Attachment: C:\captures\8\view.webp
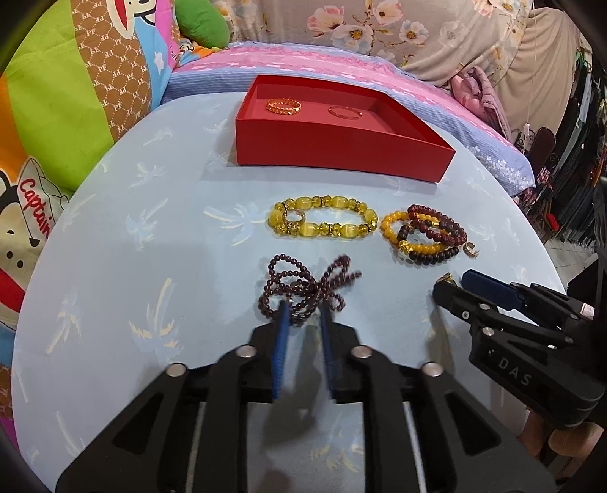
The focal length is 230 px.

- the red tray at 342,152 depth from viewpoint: 21.1 cm.
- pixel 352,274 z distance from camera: 15.3 cm.
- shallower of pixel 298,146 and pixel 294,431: Pixel 294,431.
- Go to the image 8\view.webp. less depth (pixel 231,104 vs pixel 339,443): Pixel 339,443.
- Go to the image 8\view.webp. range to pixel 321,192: 20.2 cm.
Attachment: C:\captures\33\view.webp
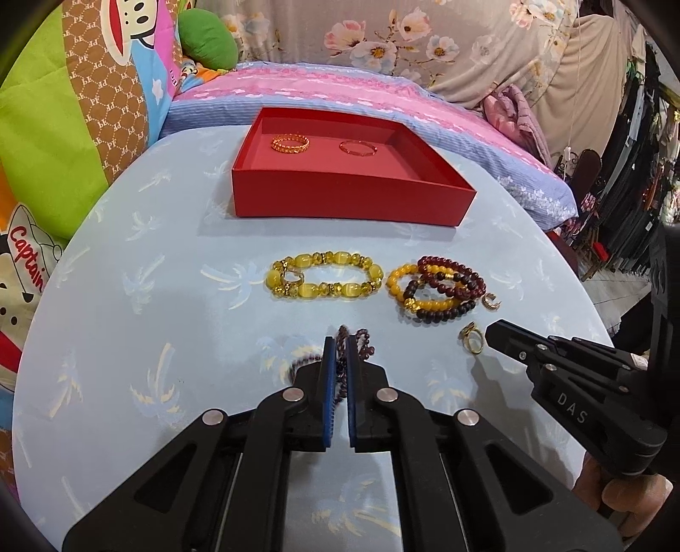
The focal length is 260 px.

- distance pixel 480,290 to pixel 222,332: 20.3 cm.
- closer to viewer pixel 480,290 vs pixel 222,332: Pixel 222,332.
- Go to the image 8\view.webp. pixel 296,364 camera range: 11.4 cm.
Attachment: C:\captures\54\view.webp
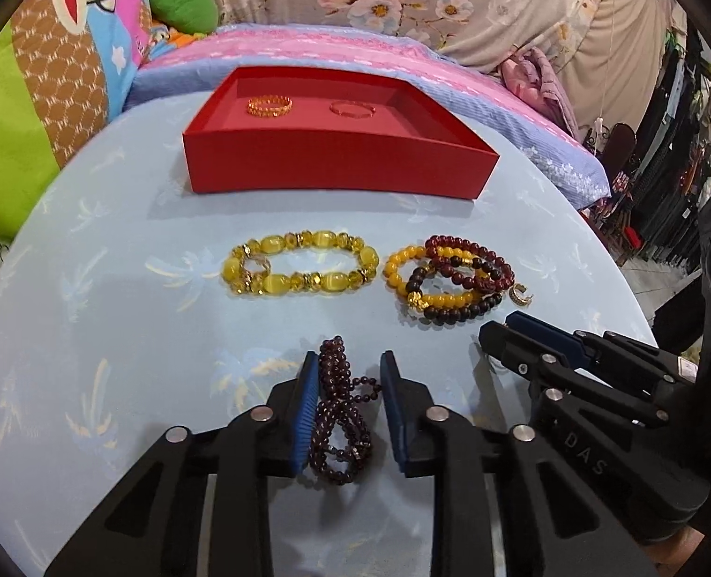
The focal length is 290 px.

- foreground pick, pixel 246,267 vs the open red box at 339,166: Pixel 246,267.
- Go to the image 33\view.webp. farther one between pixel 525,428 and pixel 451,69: Pixel 451,69.
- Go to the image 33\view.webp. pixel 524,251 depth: 28.2 cm.
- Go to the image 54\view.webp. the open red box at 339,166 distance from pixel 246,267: 9.5 cm.
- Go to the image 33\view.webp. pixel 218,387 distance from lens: 12.9 cm.
